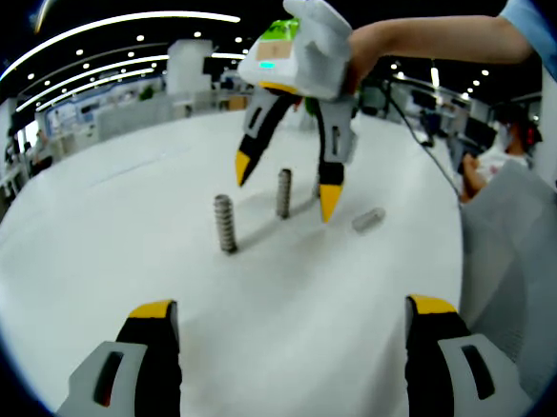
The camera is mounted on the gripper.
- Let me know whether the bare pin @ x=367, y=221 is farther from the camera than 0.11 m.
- Yes.
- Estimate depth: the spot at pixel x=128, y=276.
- 0.145 m.
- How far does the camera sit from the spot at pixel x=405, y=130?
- 1.130 m.
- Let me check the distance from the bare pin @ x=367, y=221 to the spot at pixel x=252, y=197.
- 0.151 m.
